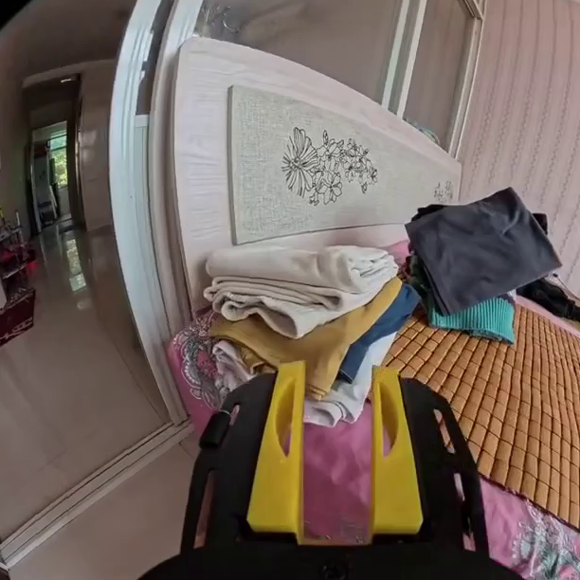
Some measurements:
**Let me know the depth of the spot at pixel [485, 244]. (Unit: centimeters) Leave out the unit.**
51.6

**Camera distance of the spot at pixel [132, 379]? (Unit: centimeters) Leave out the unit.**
109.3

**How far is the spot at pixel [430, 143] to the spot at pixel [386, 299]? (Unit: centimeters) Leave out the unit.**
124.1

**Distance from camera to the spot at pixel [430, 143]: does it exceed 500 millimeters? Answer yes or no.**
yes

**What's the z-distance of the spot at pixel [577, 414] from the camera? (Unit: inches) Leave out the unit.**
11.5

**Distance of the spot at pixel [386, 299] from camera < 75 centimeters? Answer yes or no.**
yes

